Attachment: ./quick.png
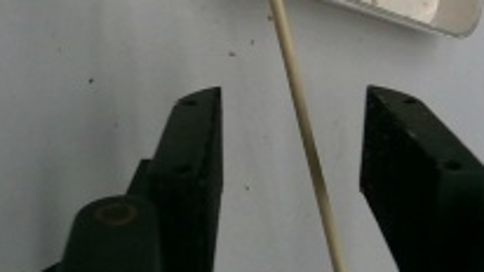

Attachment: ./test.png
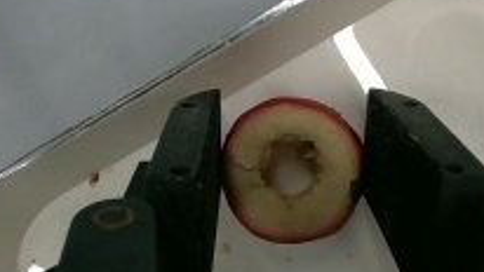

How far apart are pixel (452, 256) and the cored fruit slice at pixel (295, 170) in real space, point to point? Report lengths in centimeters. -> Roughly 3.1 cm in a straight line.
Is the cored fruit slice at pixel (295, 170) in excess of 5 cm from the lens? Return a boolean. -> true
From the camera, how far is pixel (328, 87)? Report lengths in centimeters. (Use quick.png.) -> Roughly 17.7 cm.
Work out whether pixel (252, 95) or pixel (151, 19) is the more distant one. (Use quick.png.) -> Pixel (252, 95) is the farther one.
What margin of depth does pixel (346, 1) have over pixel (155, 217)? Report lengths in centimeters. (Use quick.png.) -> About 8.9 cm further away.
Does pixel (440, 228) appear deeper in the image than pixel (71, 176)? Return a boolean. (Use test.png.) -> false
